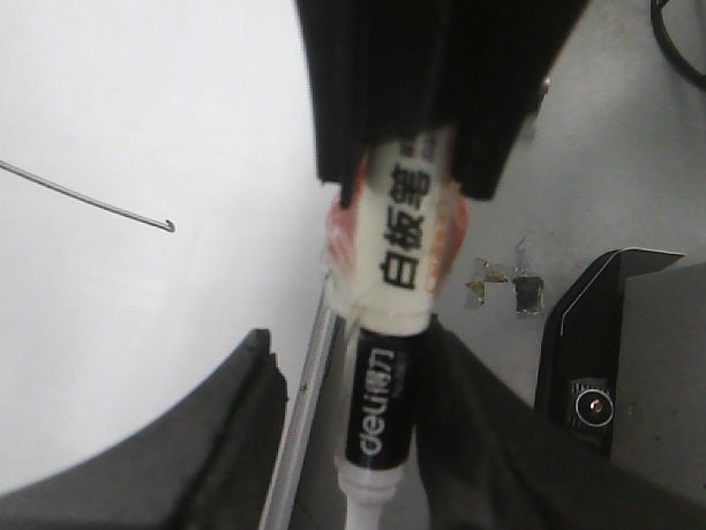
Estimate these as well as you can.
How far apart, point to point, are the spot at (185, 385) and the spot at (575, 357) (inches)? 28.7
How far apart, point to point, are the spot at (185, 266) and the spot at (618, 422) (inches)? 26.4
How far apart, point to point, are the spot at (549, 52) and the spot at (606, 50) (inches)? 48.0
